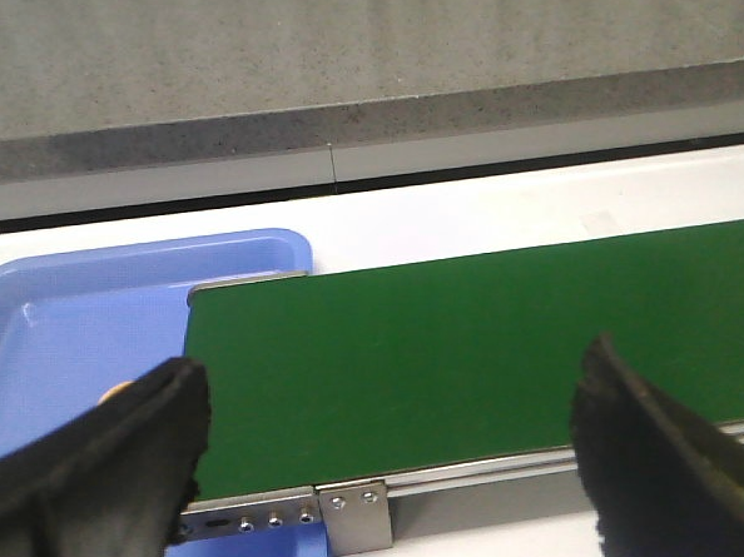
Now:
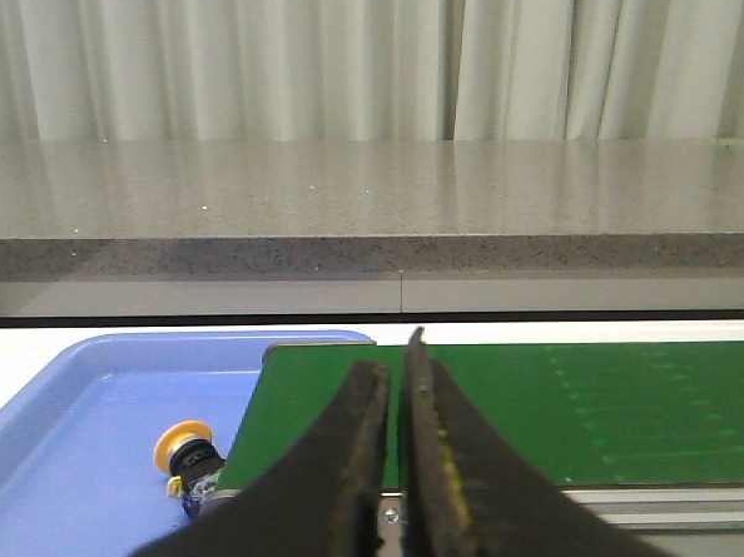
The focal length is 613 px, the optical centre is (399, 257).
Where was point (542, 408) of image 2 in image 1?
[482, 347]
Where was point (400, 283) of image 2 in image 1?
[330, 153]
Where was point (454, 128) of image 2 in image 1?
out of view
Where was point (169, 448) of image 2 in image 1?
hidden
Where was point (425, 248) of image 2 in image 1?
[353, 116]
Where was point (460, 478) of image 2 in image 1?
on the gripper
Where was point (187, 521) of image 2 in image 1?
hidden
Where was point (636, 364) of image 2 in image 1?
[578, 272]
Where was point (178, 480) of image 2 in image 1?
hidden
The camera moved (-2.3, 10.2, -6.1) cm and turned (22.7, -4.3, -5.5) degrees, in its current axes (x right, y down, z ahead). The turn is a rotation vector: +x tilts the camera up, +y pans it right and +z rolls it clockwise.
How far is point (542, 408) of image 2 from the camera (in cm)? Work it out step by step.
Same point in image 1: (482, 347)
Lens distortion: small
Without the rotation = (482, 347) rotated by (-22.7, 4.3, 5.5) degrees = (523, 641)
Parallax in y = 641 − 408 = 233 px
Pixels from centre = 641 − 257 = 384 px
Depth = (focal length × move down − pixels from centre × move ahead) ÷ parallax = (613 × 10.2 − 384 × (-6.1)) ÷ 233 = (6252.6 − (-2342.4)) ÷ 233 = 8595 ÷ 233 = 36.9 cm
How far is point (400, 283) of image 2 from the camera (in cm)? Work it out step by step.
Same point in image 1: (330, 153)
Lens distortion: small
Without the rotation = (330, 153) rotated by (-22.7, 4.3, 5.5) degrees = (375, 395)
Parallax in y = 395 − 283 = 112 px
Pixels from centre = 395 − 257 = 138 px
Depth = (focal length × move down − pixels from centre × move ahead) ÷ parallax = (613 × 10.2 − 138 × (-6.1)) ÷ 112 = (6252.6 − (-841.8)) ÷ 112 = 7094.4 ÷ 112 = 63.3 cm
